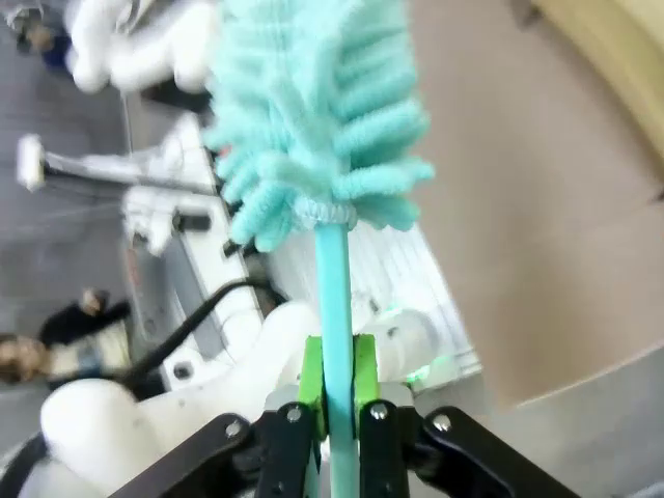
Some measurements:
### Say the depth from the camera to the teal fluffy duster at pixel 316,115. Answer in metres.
approximately 0.12 m

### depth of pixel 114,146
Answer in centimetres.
approximately 334 cm

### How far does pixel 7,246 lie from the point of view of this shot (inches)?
approximately 91 in

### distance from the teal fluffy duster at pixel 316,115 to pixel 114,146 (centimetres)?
approximately 408 cm

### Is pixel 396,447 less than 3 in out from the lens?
no

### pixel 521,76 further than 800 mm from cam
no

